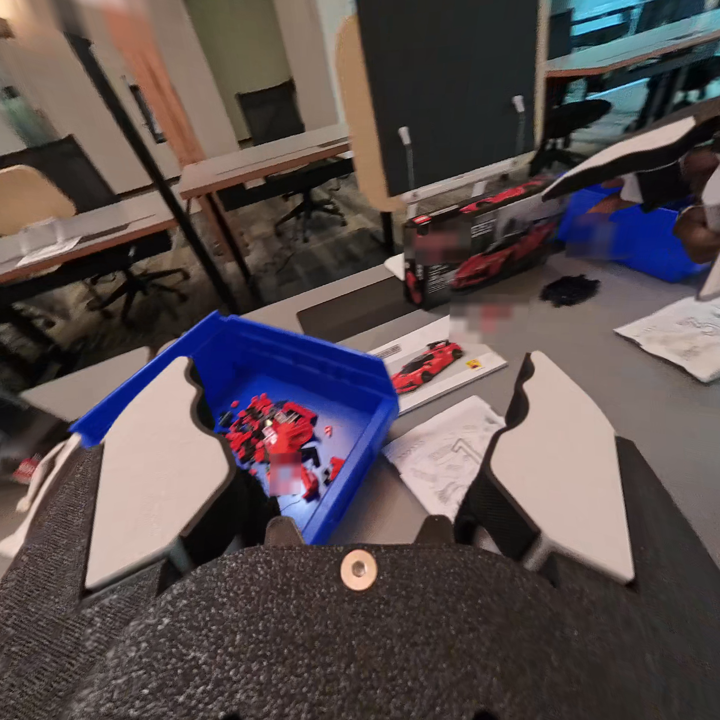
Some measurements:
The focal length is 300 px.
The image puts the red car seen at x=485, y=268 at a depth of 51.1 cm.
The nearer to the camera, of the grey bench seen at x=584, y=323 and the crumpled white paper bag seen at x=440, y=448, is the crumpled white paper bag.
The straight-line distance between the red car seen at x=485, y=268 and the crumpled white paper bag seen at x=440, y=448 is 33.5 cm.
